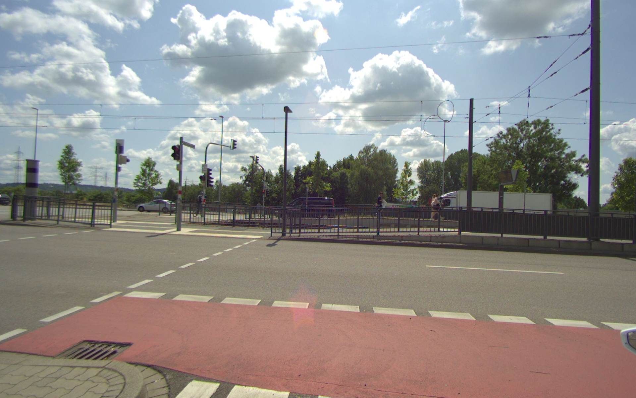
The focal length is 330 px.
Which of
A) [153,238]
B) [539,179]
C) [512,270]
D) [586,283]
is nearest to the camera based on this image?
[586,283]

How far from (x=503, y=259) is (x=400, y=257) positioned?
9.14 ft

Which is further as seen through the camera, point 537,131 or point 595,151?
point 537,131

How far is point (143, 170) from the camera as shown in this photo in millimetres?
43719

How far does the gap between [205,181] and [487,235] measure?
19.3 meters

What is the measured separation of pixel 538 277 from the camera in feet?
21.9

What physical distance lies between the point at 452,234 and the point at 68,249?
36.6ft

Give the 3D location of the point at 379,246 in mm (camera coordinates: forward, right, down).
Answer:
(10233, 1844, 1356)

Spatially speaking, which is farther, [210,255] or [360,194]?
[360,194]

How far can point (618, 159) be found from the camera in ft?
131

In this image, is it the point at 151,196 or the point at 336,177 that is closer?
the point at 151,196

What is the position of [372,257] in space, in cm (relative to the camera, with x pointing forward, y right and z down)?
(821, 132, 135)

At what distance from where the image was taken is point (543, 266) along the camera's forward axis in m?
7.87

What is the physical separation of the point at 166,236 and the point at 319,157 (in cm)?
3375

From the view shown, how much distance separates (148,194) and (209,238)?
127 feet

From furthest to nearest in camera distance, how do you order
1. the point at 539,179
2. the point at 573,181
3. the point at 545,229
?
the point at 539,179, the point at 573,181, the point at 545,229

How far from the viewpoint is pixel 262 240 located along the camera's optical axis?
10841 millimetres

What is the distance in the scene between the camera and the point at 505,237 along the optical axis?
442 inches

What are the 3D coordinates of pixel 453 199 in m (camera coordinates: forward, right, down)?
(34.19, 13.98, -0.17)

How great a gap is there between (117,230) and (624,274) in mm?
14725

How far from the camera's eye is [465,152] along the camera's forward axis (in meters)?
23.4

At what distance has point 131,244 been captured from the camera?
879cm

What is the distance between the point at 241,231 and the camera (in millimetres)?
12928
